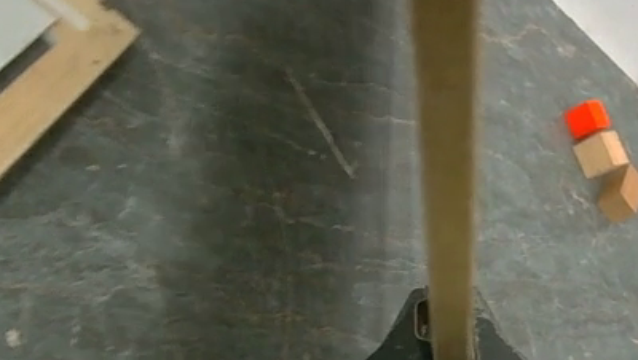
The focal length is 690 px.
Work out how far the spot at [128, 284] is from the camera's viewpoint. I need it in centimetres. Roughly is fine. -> 29 cm
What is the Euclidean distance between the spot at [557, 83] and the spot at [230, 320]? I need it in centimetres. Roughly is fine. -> 40 cm
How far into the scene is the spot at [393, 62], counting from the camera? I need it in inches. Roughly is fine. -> 18 in
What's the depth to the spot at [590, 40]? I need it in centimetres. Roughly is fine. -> 68 cm
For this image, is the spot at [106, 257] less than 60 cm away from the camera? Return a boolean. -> true
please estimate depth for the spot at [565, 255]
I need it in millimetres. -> 481 mm
